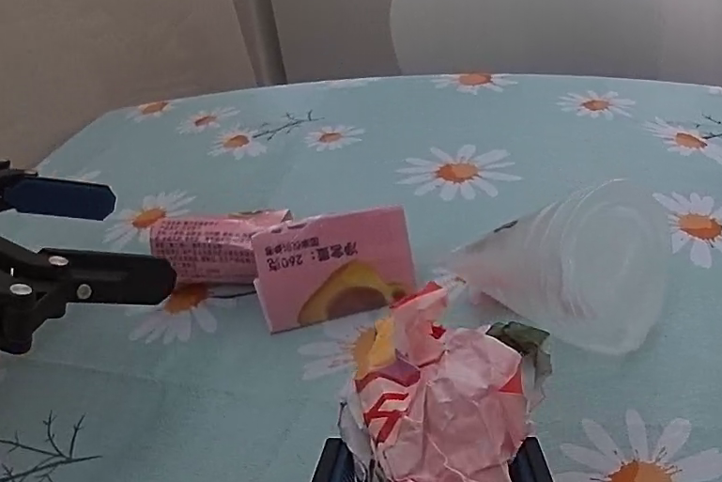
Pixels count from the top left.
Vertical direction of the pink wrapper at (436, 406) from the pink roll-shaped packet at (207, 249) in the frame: down
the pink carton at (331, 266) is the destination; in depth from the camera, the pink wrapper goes farther
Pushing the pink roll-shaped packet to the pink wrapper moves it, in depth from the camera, closer
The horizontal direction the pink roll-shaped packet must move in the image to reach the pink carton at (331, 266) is right.
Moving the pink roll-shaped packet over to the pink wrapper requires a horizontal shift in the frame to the right.
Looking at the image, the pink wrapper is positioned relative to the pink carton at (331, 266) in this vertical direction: down.
